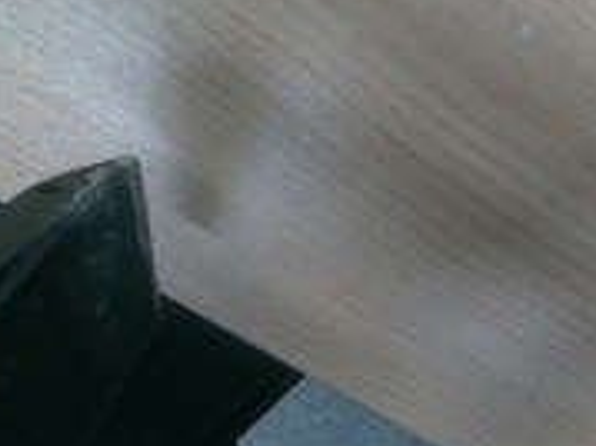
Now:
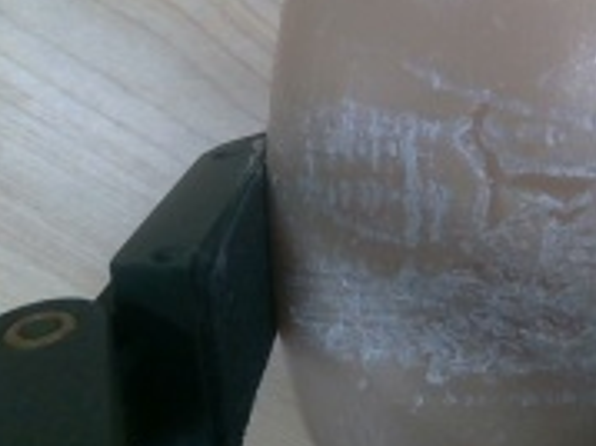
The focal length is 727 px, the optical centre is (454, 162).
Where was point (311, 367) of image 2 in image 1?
moved
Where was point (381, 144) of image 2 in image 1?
moved
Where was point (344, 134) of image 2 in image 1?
moved
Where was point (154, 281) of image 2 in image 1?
on the gripper
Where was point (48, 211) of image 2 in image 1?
out of view
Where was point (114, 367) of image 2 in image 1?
on the gripper
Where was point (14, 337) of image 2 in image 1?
on the gripper
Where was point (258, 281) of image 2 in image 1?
on the gripper
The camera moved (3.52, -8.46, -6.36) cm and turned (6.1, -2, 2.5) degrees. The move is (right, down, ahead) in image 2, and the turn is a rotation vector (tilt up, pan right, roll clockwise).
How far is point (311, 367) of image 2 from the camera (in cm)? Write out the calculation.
Match in image 1: it moved, so can't triangulate
Depth by eye ~ 7.8 cm
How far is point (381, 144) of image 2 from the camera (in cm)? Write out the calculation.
Match in image 1: it moved, so can't triangulate
Depth by eye ~ 6.8 cm
